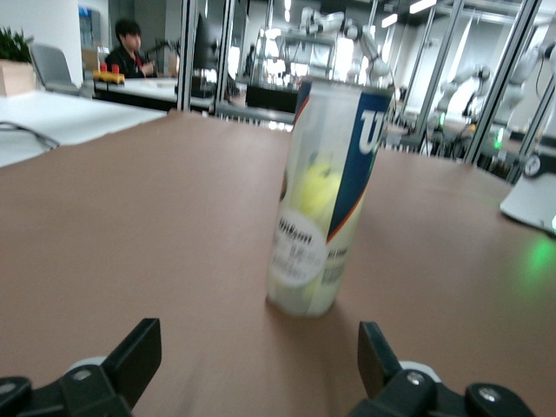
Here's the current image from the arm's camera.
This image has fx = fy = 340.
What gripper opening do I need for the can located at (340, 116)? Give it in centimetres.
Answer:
6.7 centimetres
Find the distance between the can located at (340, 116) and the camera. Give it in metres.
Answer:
0.246 metres
